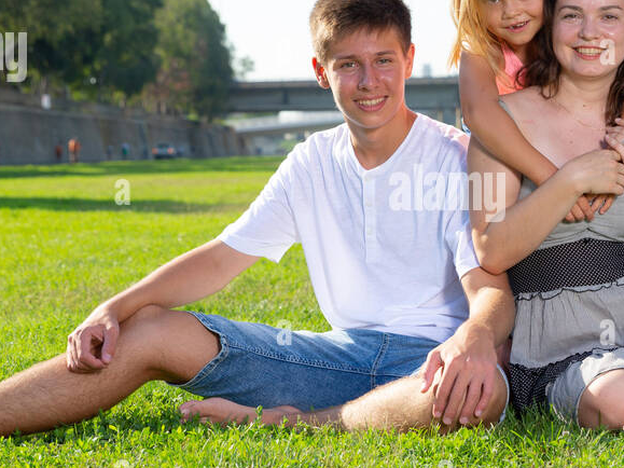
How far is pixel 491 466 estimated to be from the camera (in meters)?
3.65

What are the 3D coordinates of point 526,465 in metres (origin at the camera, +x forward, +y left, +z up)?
(3.65, -0.75, -0.81)

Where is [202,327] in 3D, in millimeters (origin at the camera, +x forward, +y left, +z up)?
(4409, 441, -380)

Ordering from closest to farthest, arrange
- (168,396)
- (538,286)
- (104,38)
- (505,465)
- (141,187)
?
(505,465), (538,286), (168,396), (141,187), (104,38)

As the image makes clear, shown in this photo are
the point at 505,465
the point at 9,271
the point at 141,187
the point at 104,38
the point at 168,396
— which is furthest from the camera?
the point at 104,38

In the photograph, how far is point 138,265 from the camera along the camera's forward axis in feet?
37.4

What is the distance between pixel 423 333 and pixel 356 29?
132 centimetres

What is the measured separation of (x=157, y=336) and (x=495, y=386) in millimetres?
1353

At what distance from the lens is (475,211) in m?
4.33

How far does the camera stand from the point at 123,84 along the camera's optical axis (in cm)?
7773

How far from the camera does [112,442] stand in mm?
4250

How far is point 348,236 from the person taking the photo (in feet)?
15.2

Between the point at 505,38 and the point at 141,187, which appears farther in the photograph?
the point at 141,187

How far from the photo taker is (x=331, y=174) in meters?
4.72

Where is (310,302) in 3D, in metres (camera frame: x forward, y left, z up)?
(8.57, 0.00, -0.55)

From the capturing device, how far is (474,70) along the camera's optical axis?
486cm

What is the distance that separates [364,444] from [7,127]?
65.5m

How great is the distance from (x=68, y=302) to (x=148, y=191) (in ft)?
63.7

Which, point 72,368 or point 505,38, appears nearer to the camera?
point 72,368

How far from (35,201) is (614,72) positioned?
20.0m

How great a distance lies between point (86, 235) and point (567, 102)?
36.5ft

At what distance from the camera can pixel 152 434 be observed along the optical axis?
439 cm

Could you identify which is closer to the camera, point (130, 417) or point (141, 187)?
point (130, 417)
